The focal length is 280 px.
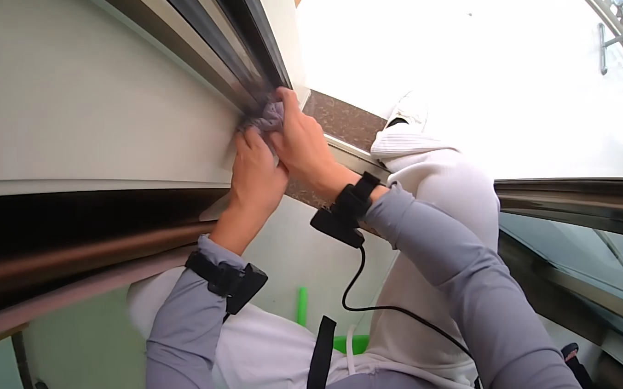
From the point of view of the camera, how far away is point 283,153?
34.1 centimetres

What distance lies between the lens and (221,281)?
296mm

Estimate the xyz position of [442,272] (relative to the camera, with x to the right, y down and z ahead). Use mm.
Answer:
(140, 79, 268)

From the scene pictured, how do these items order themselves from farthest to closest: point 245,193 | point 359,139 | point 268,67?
1. point 359,139
2. point 245,193
3. point 268,67

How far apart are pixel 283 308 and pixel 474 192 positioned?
612mm

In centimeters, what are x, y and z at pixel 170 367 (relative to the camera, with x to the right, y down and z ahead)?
(-14.5, 18.2, 22.9)

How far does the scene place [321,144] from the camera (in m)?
0.335

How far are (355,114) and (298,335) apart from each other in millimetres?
564

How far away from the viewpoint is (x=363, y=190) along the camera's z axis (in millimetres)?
307

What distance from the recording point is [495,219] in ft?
1.016

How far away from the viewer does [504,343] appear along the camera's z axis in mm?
167

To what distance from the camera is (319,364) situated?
0.382m

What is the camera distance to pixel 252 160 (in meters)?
0.332

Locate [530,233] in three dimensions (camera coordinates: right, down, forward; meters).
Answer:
(0.684, 0.100, 0.674)

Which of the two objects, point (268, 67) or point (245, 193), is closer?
point (268, 67)

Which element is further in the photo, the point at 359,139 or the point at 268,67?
the point at 359,139

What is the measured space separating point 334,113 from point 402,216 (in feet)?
1.689

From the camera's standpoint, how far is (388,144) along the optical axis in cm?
57.1

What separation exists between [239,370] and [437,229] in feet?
1.001

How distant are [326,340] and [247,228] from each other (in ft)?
0.873

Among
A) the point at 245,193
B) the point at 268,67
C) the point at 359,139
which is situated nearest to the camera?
the point at 268,67

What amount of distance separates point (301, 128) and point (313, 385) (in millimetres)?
361
